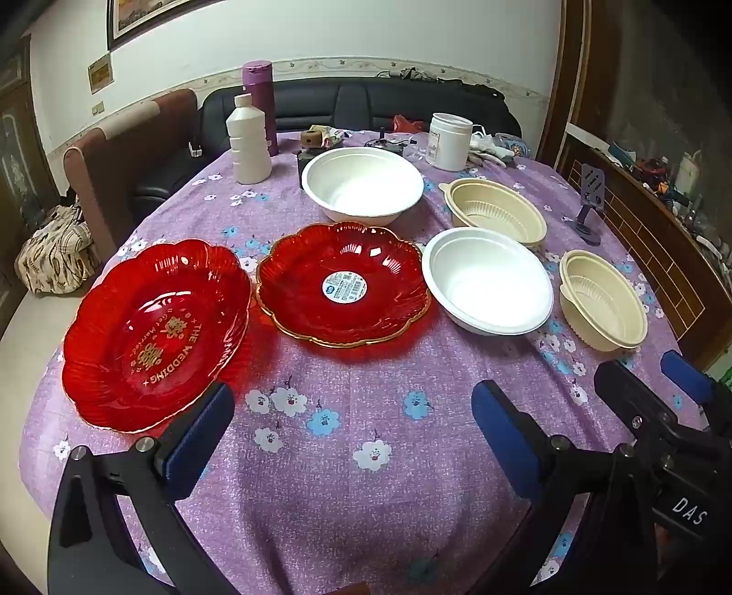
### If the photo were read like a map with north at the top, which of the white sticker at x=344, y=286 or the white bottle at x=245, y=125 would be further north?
The white bottle

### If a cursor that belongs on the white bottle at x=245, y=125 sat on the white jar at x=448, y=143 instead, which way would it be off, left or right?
Right

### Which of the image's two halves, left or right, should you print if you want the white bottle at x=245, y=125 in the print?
Left

